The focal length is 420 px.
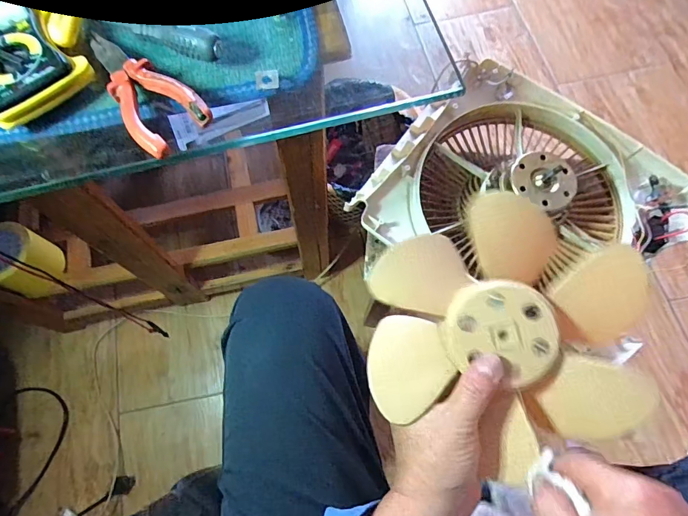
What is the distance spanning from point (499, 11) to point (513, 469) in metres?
1.332

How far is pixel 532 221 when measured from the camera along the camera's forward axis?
380 mm

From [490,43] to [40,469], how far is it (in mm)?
1524

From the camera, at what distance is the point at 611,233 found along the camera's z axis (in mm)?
591

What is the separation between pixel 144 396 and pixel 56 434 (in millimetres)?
196

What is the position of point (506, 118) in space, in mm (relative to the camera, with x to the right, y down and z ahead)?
(230, -200, 625)

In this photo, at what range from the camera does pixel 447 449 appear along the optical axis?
0.333 m

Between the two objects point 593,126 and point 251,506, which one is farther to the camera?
point 593,126

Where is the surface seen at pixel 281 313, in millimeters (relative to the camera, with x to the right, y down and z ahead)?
(-60, 53, 394)

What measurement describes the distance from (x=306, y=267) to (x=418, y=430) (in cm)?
55.8

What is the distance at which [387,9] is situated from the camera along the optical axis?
1234 mm

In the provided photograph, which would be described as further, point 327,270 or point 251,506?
point 327,270

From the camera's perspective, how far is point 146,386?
870 mm

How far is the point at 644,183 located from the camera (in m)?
0.607

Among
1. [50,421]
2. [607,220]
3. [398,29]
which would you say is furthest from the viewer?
[398,29]

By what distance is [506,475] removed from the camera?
355 mm

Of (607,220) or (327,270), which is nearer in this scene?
(607,220)

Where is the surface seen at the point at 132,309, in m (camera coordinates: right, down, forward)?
(-0.453, 0.110, 0.854)

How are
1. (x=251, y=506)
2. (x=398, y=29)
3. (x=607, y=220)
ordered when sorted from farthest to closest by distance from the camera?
(x=398, y=29) → (x=607, y=220) → (x=251, y=506)

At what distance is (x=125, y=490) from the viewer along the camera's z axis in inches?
31.37

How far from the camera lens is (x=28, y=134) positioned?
30.0 cm

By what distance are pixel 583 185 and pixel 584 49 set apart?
32.25 inches

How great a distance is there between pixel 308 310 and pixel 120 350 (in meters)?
0.696
